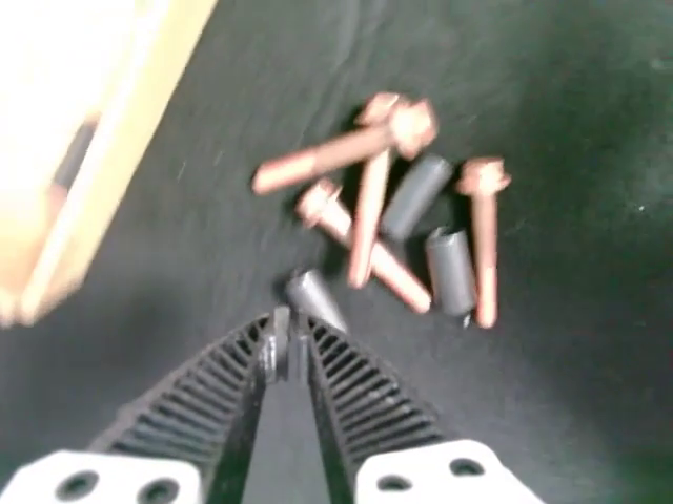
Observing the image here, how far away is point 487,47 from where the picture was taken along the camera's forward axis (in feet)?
0.56

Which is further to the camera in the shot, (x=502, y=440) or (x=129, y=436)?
(x=502, y=440)

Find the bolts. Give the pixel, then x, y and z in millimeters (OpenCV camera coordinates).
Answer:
[368,215], at (17, -12, 190)

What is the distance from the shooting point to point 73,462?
0.07 m

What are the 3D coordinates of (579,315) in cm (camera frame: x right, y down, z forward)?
(10.6, 3.0, 20.1)

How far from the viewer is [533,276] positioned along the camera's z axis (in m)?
0.20

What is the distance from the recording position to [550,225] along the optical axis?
0.19 meters

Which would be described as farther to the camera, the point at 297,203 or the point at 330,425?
the point at 297,203

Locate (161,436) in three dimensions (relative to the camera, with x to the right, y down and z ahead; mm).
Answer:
(-28, 32, 81)

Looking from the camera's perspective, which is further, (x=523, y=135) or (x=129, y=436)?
(x=523, y=135)

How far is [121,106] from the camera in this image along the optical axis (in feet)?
0.49

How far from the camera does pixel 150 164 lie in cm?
19.7

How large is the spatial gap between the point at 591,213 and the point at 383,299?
0.09 metres

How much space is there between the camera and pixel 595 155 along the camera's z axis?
18.0 cm

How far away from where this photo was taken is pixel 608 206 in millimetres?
186

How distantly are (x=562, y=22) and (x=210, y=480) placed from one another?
0.18m

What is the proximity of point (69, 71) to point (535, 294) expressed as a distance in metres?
0.20
